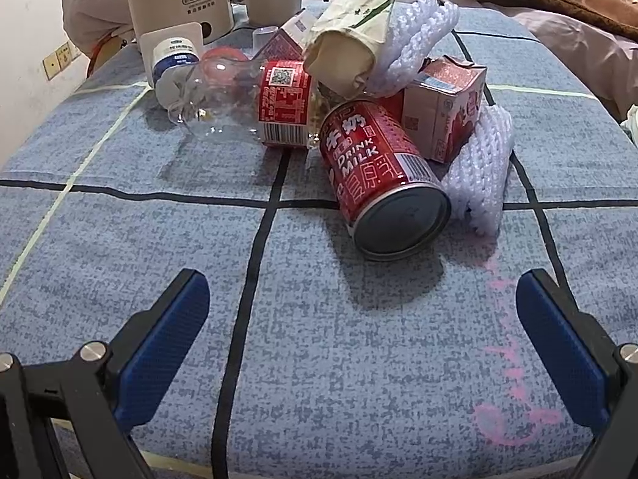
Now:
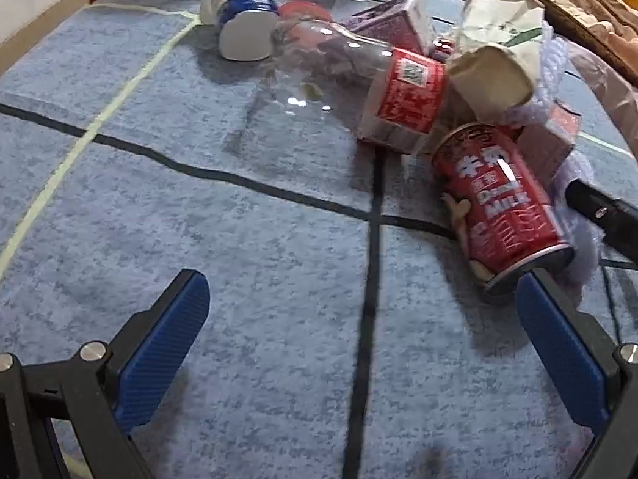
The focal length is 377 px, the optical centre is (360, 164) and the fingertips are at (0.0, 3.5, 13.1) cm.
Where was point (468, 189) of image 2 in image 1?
[332, 159]
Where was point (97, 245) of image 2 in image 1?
[68, 257]
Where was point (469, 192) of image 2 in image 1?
[333, 161]
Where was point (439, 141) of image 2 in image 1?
[319, 127]
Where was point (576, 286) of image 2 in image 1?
[488, 236]
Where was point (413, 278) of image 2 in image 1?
[295, 247]
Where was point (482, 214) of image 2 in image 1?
[340, 177]
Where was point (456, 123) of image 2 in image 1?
[329, 107]
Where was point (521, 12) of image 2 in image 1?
out of view
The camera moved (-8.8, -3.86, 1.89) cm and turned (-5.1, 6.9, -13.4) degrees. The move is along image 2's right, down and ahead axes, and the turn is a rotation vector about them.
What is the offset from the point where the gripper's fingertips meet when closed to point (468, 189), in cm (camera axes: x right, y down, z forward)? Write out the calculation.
Match in image 1: (332, 159)
Lens distortion: small
Corrected for the turn = (332, 159) rotated by (5.1, -6.9, 13.4) degrees = (292, 113)
Parallax in x = 292 - 468 = -176 px
Pixels from centre = 292 - 360 = -68 px
Depth = (focal length * move right - pixels from centre * move ahead) / parallax = (377 * (-8.8) - (-68) * 1.89) / (-176) = (-3317.6 - (-128.52)) / (-176) = -3189.08 / (-176) = 18.1 cm
Right of the camera ~ 5.4 cm
Down from the camera ~ 1.3 cm
Offset = (right, down, depth) - fingertips = (5.4, 1.3, 18.1) - (0.0, 3.5, 13.1) = (5.4, -2.2, 5.0) cm
Would closing now pinch that exact spot? no
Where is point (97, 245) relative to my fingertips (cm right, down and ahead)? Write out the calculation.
Match in image 1: (68, 257)
Lens distortion: too large to triangulate
Depth ~ 13.3 cm
Right of the camera ~ -11.5 cm
Down from the camera ~ 3.5 cm
Offset = (right, down, depth) - fingertips = (-11.5, 3.5, 13.3) - (0.0, 3.5, 13.1) = (-11.5, 0.0, 0.2) cm
Would closing now pinch that exact spot? no
